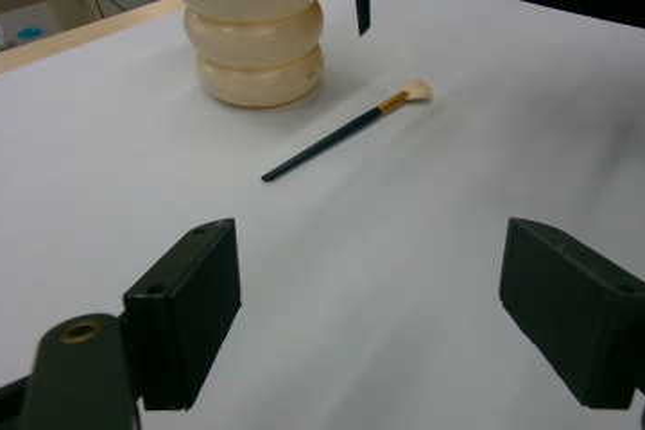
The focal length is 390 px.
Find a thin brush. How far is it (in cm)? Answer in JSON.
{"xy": [414, 92], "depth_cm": 30.9}
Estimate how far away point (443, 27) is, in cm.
41.3
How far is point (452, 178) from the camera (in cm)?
25.8
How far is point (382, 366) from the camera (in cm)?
17.2
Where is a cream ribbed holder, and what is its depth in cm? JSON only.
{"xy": [251, 36], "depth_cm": 25.5}
